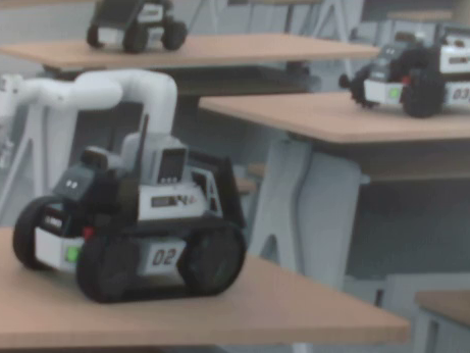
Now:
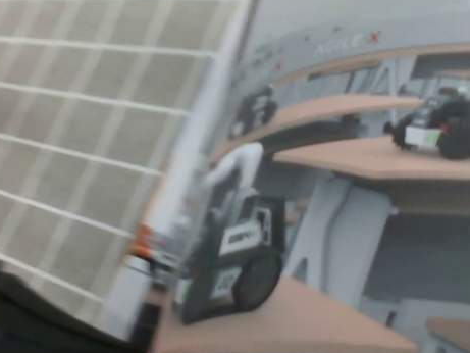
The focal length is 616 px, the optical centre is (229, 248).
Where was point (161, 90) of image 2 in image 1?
out of view
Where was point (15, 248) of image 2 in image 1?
out of view
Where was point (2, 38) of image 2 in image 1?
out of view
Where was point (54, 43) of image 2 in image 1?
out of view
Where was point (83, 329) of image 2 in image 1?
moved
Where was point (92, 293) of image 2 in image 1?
out of view
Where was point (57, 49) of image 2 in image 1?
out of view
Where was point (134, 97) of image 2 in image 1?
out of view
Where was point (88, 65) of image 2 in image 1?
out of view
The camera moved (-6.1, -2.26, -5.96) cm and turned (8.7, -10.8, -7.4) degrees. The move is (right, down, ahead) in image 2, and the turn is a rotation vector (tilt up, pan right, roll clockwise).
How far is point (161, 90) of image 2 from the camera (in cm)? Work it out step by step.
In image 1: out of view, so can't triangulate
Estimated depth ≈ 36.4 cm
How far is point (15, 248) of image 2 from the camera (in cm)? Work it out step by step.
In image 1: out of view, so can't triangulate
Estimated depth ≈ 38.1 cm
